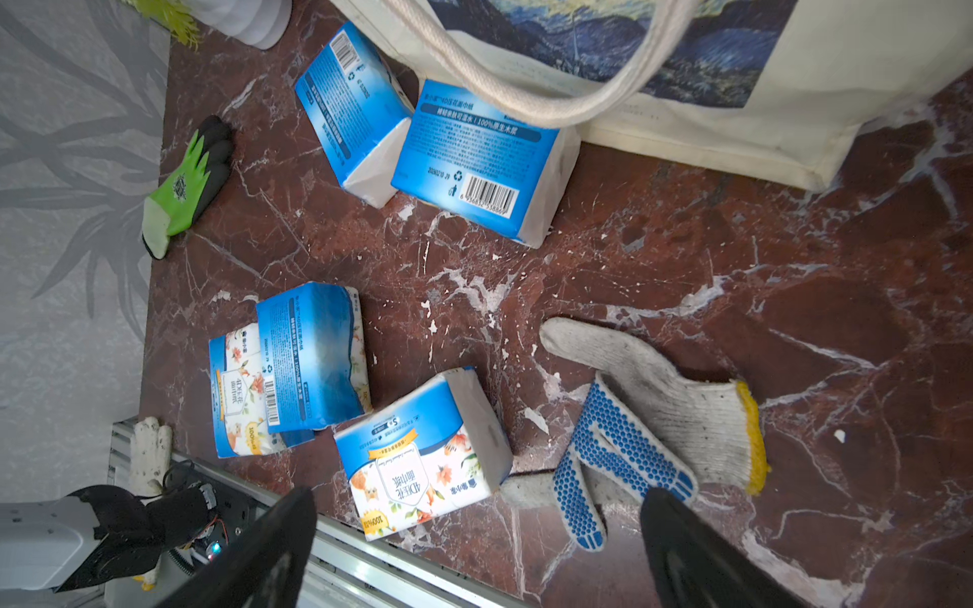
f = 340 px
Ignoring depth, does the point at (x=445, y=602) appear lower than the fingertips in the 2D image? Yes.
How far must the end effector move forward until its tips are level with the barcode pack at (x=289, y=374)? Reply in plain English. The fingertips would draw level with the barcode pack at (x=289, y=374) after a forward move of 20.9 cm.
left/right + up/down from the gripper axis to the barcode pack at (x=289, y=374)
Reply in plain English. The sideways and vertical offset from the gripper's axis to the barcode pack at (x=289, y=374) is 18.6 cm left and 11.9 cm down.
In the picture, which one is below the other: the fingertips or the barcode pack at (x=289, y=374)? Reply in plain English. The fingertips appear below the barcode pack at (x=289, y=374) in the picture.
